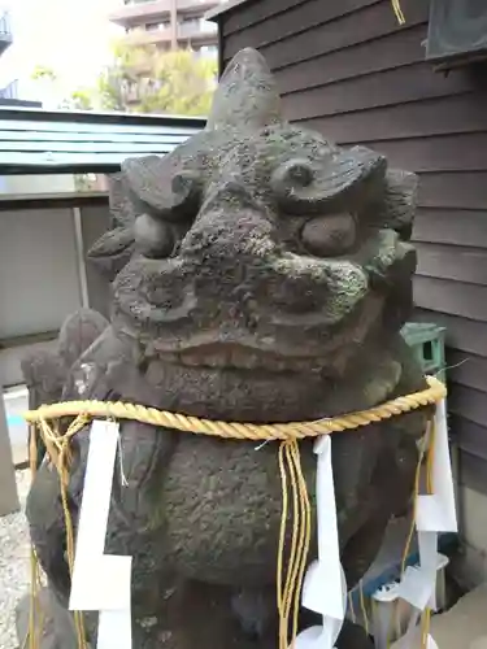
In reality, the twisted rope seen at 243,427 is 2 centimetres wide.
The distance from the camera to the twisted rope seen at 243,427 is 126 centimetres.
